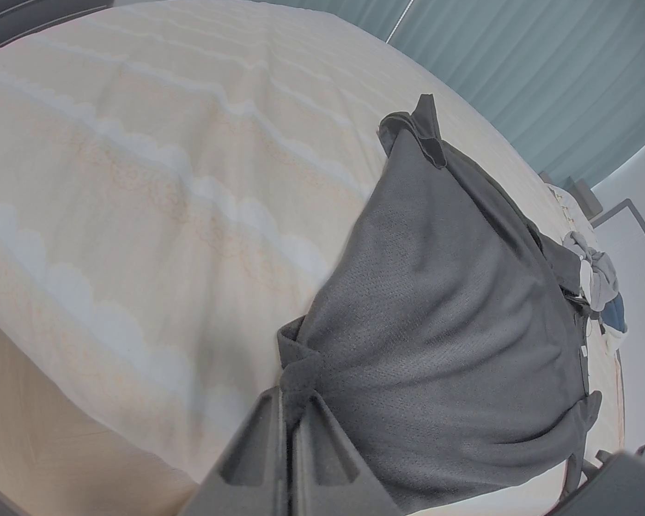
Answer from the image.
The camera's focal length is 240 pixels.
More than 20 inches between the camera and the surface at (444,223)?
no
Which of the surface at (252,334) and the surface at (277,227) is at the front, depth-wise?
the surface at (252,334)
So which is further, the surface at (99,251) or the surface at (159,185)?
the surface at (159,185)
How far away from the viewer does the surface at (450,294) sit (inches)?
5.7 inches
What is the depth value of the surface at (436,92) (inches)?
23.3 inches
